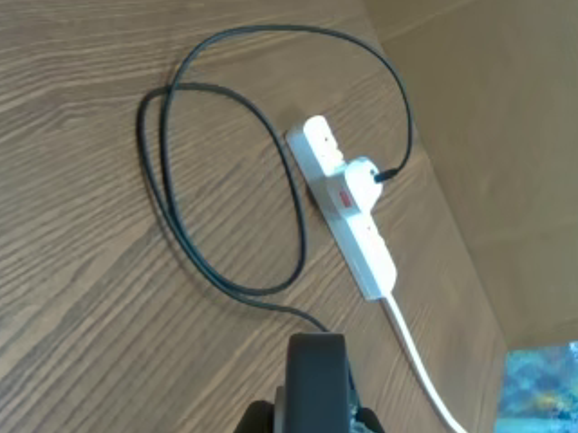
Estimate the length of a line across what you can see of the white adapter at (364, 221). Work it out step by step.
Physical size ≈ 20.3 cm
Edge pixels: (311, 118), (395, 281)
Size in pixels = √((395 − 311)² + (281 − 118)²) = 183 px
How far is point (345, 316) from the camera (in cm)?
60.4
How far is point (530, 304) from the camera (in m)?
1.012
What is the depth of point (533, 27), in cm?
83.9
